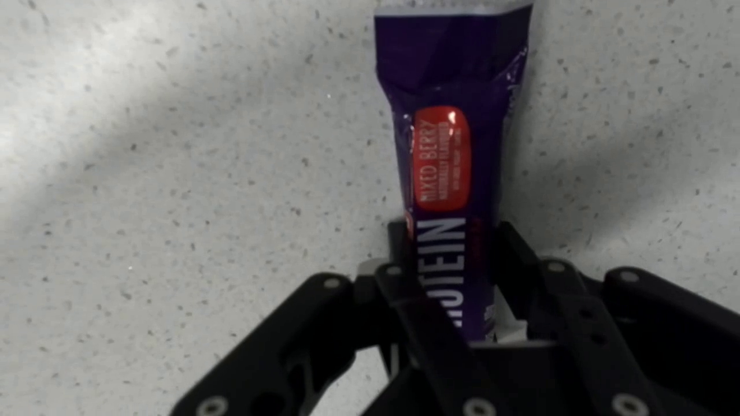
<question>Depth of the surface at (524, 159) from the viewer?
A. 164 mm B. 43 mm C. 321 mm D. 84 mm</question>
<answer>A</answer>
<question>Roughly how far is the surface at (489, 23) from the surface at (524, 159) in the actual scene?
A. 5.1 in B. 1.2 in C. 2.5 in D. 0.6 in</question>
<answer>C</answer>
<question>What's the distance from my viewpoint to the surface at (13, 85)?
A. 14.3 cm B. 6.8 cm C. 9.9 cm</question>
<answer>A</answer>
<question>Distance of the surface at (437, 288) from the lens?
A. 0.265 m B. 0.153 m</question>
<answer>B</answer>
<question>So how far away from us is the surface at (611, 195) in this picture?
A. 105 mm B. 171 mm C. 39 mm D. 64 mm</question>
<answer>B</answer>
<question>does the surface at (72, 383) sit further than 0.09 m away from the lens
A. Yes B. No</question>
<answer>A</answer>
